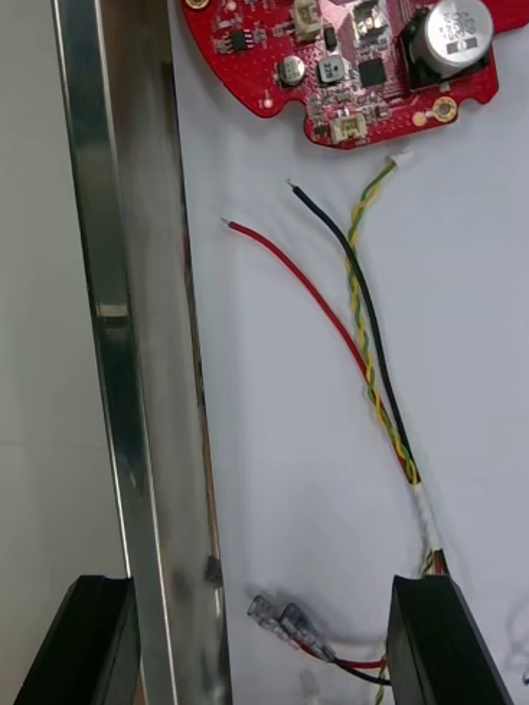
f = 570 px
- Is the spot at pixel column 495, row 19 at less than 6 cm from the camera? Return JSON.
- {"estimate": false}
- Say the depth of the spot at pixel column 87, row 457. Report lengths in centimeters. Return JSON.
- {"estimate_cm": 19.7}
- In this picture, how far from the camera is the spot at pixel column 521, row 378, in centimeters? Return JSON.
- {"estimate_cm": 16.8}
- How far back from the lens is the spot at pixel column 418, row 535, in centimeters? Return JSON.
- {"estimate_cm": 18.8}
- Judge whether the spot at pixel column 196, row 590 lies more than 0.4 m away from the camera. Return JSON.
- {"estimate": false}
